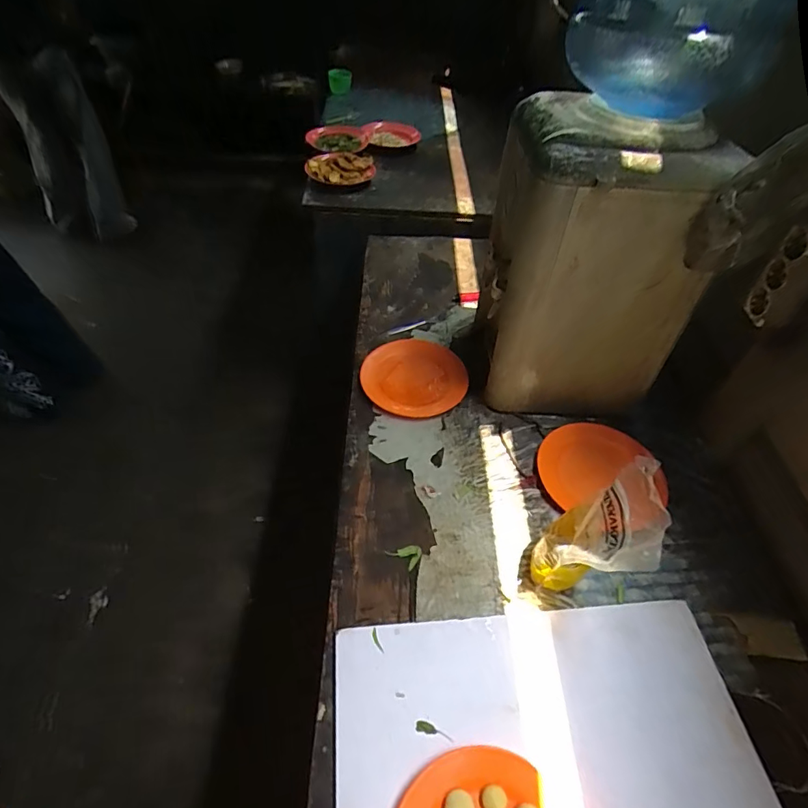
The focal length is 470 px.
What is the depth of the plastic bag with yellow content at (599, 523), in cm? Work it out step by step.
Edge pixels: (531, 552), (671, 520)
Actual size ≈ 19.3 cm
Size in pixels = √((671 − 531)² + (552 − 520)²) = 144 px
Distance from the camera = focal length × actual size / size in pixels = 470 × 19.3 / 144 = 63.0 cm
